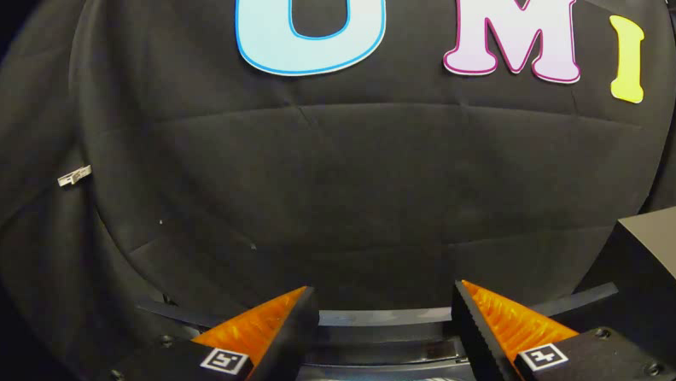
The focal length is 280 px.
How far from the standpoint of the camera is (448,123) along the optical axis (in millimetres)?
511

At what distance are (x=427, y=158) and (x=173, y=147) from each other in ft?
1.847

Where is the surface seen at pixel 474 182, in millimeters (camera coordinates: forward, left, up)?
(565, -301, 19)

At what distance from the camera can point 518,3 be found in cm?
36.2

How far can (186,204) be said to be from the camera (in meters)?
0.628

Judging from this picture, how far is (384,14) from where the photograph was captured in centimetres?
41.3

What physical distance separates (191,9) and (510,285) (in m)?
1.199

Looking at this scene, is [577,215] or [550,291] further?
[550,291]

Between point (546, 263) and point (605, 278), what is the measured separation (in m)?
0.620

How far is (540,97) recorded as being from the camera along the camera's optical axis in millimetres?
462

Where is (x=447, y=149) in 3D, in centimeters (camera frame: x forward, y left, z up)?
(53.6, -22.3, 9.6)

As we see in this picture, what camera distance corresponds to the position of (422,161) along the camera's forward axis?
1.808 feet

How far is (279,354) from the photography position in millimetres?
92

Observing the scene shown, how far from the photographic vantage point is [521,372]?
0.056 meters

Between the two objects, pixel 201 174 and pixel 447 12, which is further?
pixel 201 174

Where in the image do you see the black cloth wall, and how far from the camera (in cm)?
(380, 188), 58.2 cm

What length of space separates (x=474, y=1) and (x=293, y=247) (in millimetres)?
747
